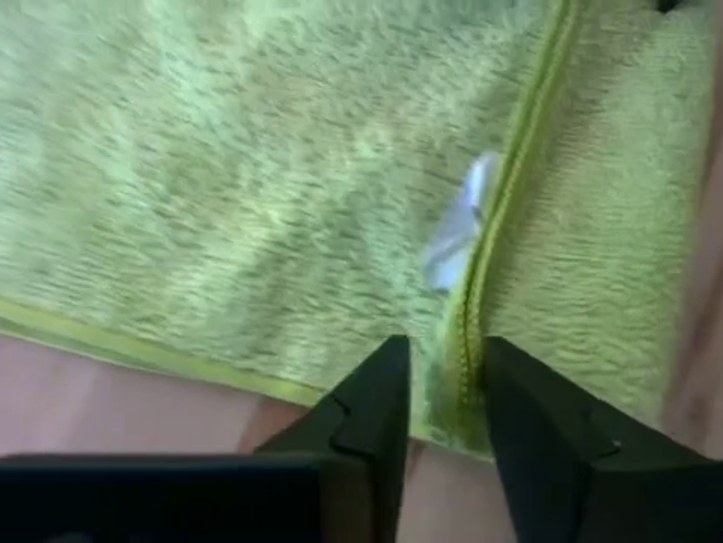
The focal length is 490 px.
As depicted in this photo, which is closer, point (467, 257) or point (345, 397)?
point (345, 397)

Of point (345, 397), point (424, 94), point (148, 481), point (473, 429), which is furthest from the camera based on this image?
point (424, 94)

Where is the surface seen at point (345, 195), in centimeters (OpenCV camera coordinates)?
(-0.4, -2.1, 13.6)

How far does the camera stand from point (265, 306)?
0.430 feet

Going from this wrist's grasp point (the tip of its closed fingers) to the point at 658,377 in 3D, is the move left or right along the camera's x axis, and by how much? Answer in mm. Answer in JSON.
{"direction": "right", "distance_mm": 52}

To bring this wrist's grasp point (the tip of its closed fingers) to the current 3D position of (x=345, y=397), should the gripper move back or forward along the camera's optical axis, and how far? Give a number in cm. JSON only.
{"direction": "back", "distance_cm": 3.3}

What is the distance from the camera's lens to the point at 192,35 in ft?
0.522

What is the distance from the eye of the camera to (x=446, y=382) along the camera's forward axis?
0.116m

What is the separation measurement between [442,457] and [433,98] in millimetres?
100

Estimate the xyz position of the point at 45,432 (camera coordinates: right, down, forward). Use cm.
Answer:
(-7.8, 4.0, 12.9)

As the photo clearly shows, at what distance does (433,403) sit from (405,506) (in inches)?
0.97

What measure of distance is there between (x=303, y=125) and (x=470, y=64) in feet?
0.176

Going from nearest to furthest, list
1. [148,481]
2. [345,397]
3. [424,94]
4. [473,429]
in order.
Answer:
[148,481]
[345,397]
[473,429]
[424,94]

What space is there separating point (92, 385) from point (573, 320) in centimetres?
12.4

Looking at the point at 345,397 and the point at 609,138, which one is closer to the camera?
the point at 345,397

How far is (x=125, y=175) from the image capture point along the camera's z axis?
147 mm

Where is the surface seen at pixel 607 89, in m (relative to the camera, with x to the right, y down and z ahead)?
(0.072, -0.053, 0.136)

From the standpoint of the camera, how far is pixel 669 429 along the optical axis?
0.366ft

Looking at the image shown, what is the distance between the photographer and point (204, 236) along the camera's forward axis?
5.49 inches

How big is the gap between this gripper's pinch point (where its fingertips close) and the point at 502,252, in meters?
0.035

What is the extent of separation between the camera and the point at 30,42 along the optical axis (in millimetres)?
165

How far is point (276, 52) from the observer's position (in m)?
0.154

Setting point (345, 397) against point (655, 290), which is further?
point (655, 290)

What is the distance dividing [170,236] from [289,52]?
6.7 centimetres

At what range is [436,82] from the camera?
145 millimetres

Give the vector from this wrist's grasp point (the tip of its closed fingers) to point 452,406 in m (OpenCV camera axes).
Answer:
(0.001, 0.012, 0.007)
